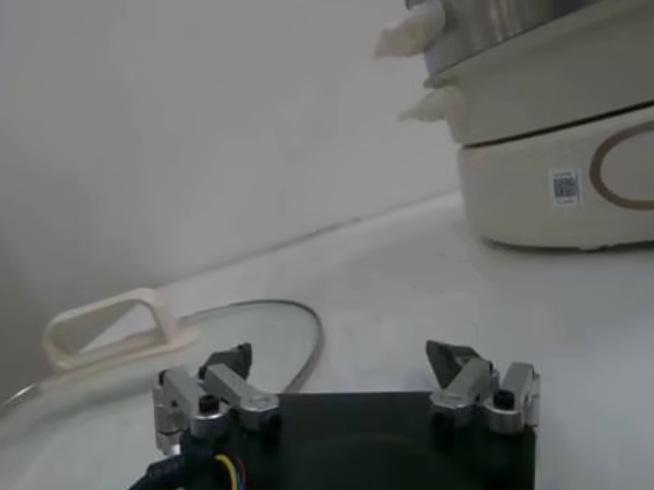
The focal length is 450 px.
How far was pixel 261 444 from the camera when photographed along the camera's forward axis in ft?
0.479

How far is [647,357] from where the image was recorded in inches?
7.63

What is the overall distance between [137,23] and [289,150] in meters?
0.278

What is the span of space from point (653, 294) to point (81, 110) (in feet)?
2.354

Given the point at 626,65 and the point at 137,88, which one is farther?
the point at 137,88

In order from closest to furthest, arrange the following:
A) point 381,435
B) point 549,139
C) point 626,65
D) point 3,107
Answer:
point 381,435 → point 626,65 → point 549,139 → point 3,107

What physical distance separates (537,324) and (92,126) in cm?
66.1

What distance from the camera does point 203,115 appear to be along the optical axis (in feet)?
2.210

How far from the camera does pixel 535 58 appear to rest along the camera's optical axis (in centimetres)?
26.7

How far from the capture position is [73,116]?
0.656 meters

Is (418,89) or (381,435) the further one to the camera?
(418,89)

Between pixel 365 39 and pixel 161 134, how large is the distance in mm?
337

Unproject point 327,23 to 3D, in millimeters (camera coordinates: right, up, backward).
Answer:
(1, 320, -649)

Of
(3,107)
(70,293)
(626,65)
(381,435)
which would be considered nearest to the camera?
(381,435)

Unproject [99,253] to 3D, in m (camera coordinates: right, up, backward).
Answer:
(-0.376, -0.014, -0.725)

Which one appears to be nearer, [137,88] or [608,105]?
[608,105]

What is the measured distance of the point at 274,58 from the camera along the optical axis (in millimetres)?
657

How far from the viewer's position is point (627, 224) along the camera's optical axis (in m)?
0.267

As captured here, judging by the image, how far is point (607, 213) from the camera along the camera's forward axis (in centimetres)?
27.1

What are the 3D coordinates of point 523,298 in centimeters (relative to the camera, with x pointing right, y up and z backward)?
(12.6, -3.5, -28.8)

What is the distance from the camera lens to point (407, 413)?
0.525ft

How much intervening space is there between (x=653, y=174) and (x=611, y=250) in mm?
65

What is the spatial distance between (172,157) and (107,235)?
0.171 meters
